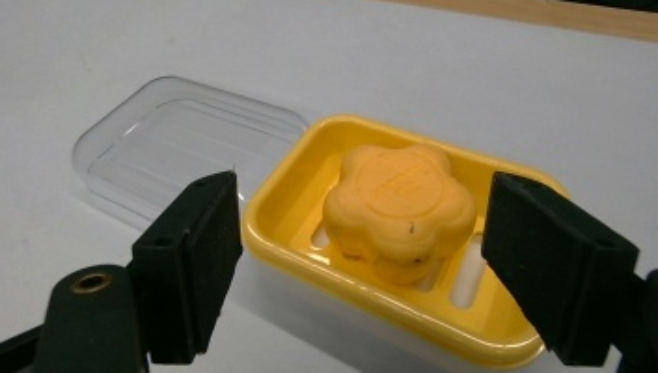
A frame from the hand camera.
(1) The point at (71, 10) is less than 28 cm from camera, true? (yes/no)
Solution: No
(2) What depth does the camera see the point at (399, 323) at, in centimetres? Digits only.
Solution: 14.8
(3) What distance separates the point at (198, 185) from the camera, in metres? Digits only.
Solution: 0.092
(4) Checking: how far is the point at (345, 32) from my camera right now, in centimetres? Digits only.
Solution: 33.5
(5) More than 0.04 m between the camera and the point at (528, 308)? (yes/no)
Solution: Yes
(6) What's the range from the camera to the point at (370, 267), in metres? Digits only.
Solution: 0.170
